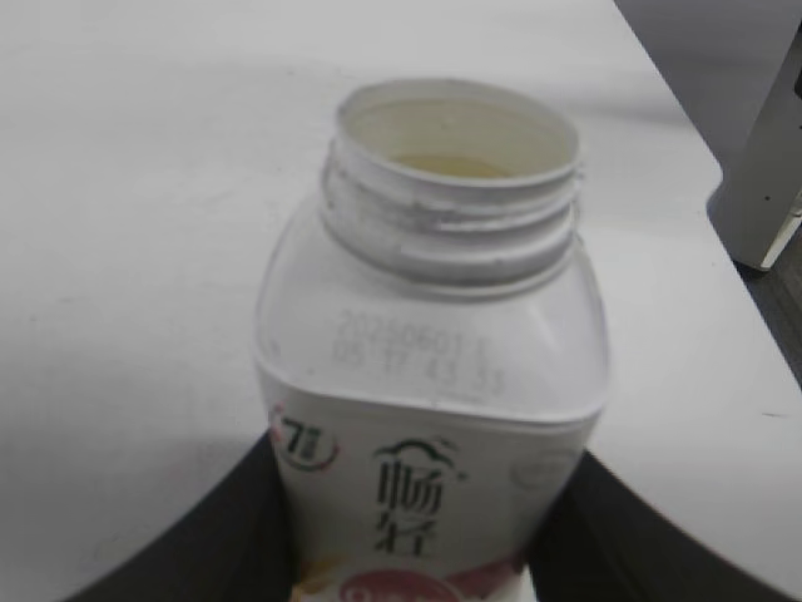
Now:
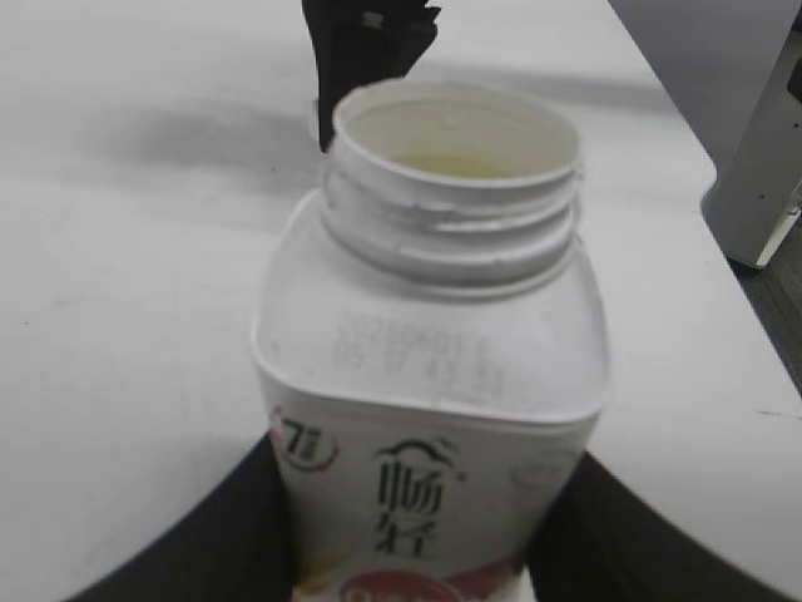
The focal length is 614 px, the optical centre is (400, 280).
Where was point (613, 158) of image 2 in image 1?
[617, 159]
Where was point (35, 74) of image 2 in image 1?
[41, 74]
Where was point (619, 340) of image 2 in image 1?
[622, 341]
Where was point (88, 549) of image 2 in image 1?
[87, 547]
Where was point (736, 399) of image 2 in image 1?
[739, 401]
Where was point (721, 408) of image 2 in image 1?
[723, 410]
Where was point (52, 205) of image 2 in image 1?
[56, 203]
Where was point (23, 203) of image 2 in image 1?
[27, 202]
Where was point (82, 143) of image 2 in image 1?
[86, 142]
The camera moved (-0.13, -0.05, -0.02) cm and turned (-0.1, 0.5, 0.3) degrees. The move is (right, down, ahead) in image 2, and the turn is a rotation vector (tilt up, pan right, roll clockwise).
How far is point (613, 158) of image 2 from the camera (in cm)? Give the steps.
Same point in image 1: (617, 159)
Lens distortion: small
Corrected for the turn = (617, 159) rotated by (0.1, -0.5, -0.3) degrees = (610, 157)
Disparity in x = 610 - 613 = -3 px, too small to triangulate
Depth by eye: about 33.5 cm
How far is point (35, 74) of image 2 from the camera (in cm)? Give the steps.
Same point in image 1: (41, 74)
Lens distortion: small
Corrected for the turn = (41, 74) rotated by (0.1, -0.5, -0.3) degrees = (32, 74)
Disparity in x = 32 - 35 = -3 px, too small to triangulate
Depth by eye: about 35.9 cm
